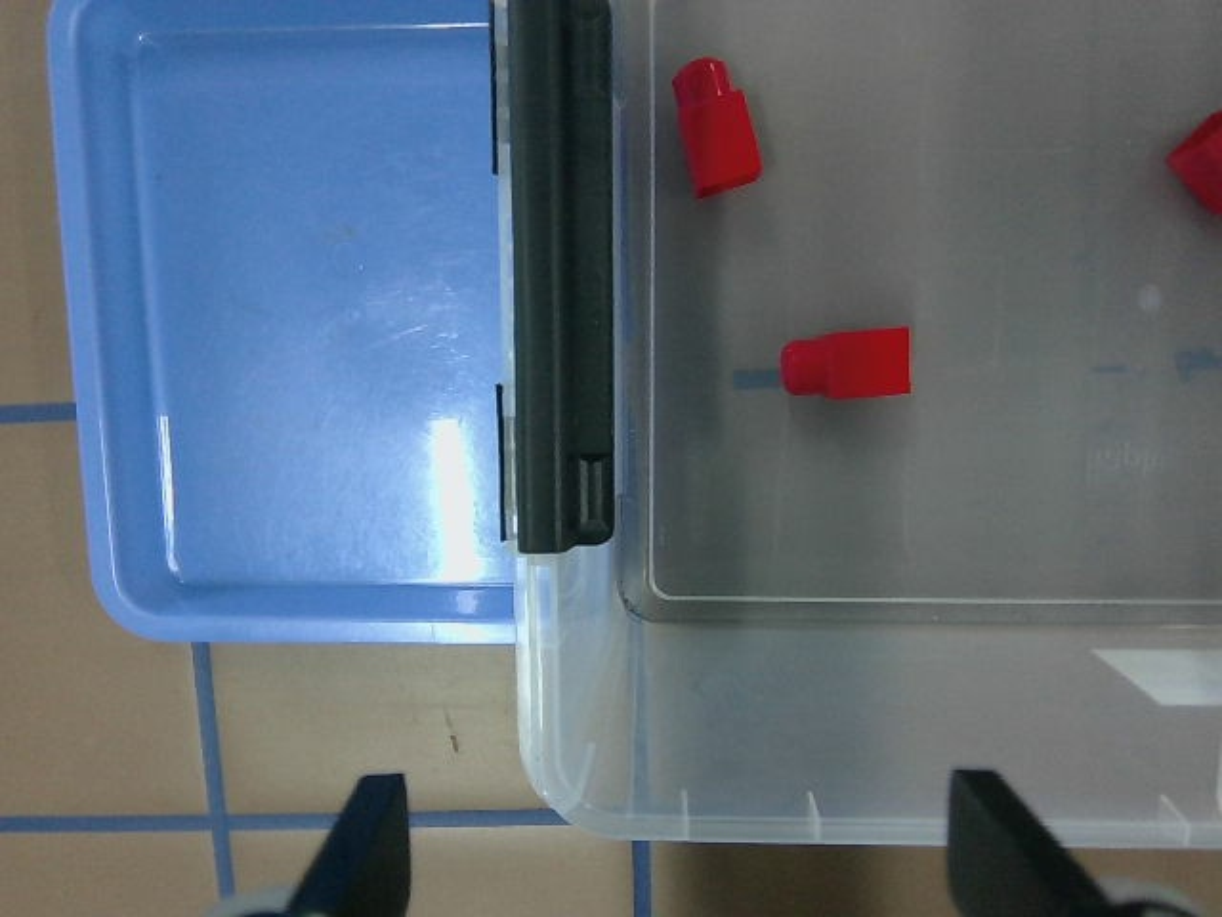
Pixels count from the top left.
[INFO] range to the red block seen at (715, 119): 40.3 centimeters
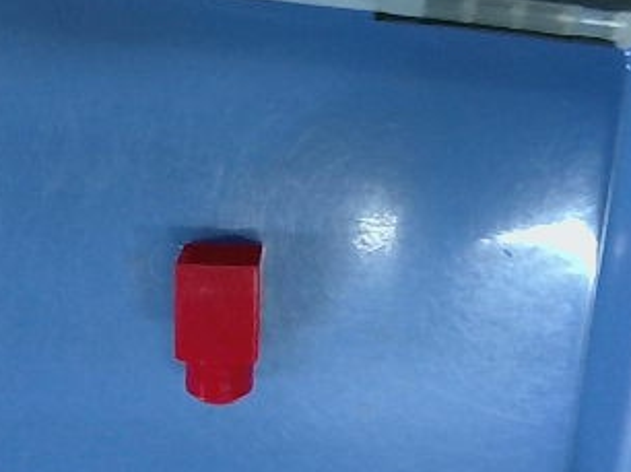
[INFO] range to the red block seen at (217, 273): 35.0 centimeters
